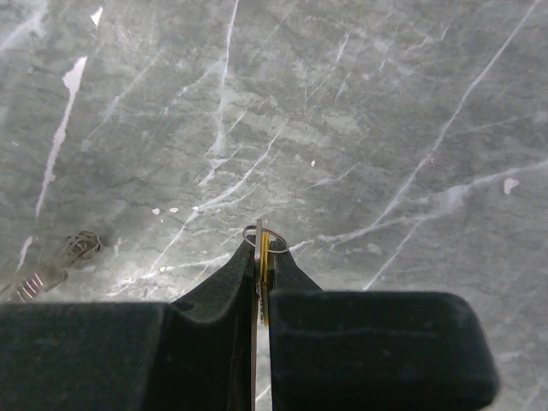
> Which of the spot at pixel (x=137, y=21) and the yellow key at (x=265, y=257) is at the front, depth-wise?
yellow key at (x=265, y=257)
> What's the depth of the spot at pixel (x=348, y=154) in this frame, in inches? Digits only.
7.7
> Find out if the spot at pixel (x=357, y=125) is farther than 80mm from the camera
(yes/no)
Yes.
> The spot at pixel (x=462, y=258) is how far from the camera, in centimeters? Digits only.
19.9
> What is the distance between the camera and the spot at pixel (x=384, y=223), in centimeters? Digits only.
19.8
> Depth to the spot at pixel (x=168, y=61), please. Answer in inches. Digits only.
7.6
